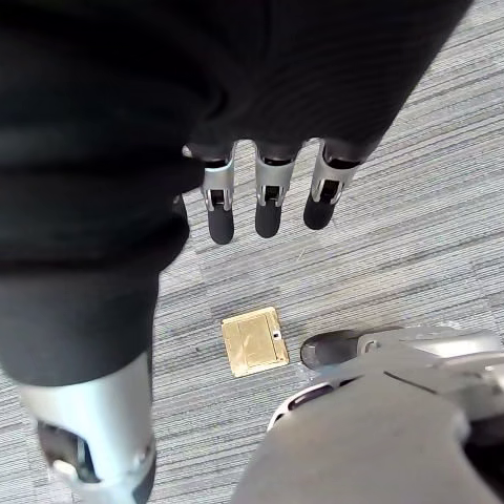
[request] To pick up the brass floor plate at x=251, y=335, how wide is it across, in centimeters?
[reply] I'd put it at 11.1 centimeters.
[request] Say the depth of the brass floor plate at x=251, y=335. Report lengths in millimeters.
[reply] Maybe 616 millimeters.
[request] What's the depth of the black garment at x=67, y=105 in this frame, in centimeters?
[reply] The black garment at x=67, y=105 sits about 3.6 centimeters away.
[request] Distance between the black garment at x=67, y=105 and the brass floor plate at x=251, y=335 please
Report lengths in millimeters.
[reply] About 600 millimeters.
